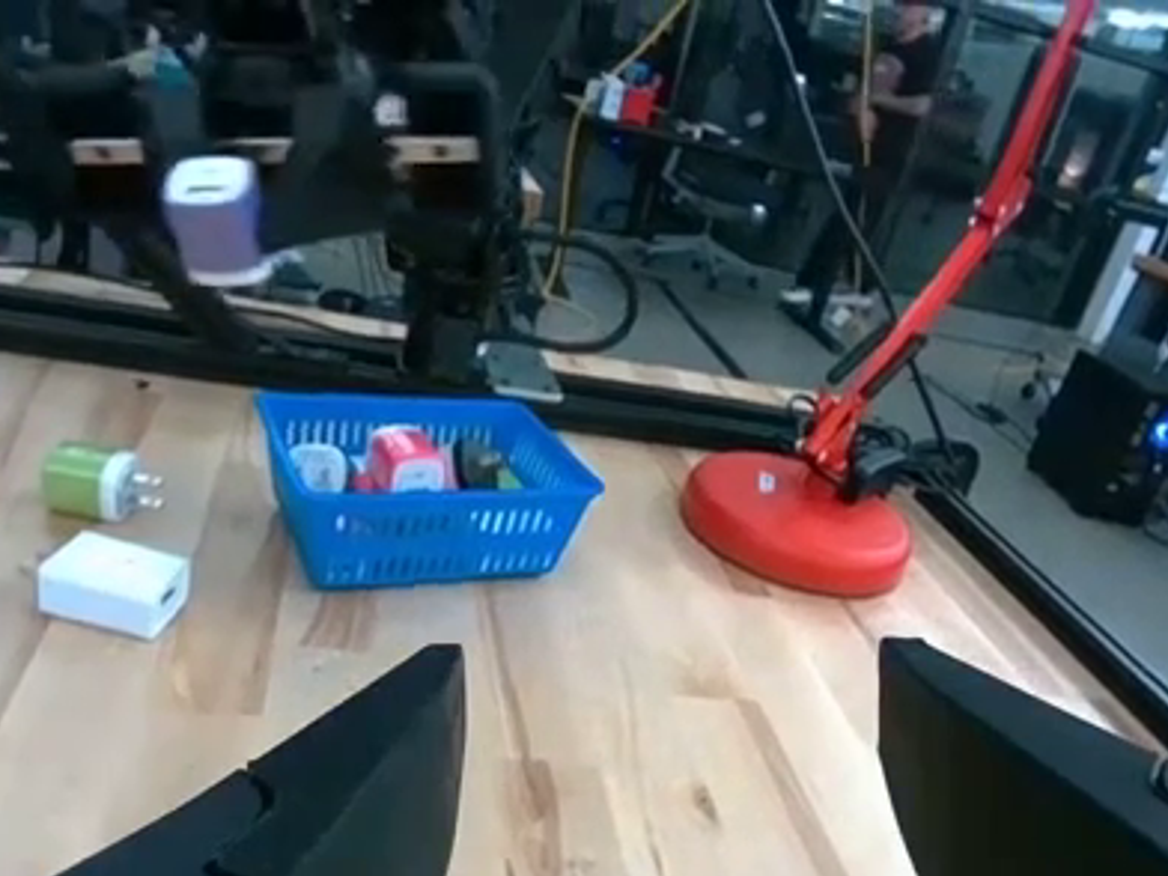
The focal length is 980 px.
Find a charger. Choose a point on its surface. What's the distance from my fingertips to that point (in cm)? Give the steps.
Where the fingertips would meet: at (691, 693), depth ≈ 10.9 cm
Charger: at (111, 582), depth ≈ 38.8 cm
Forward = object depth - fingertip depth = 38.8 - 10.9 = 27.9 cm
Right of the fingertips ≈ -20.5 cm
Down from the fingertips ≈ 0.3 cm
Total distance = √(forward² + right² + down²) = √(27.9² + (-20.5)² + 0.3²) = 34.6 cm
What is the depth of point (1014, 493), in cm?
334.6
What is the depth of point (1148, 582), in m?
2.905
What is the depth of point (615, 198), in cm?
440.6
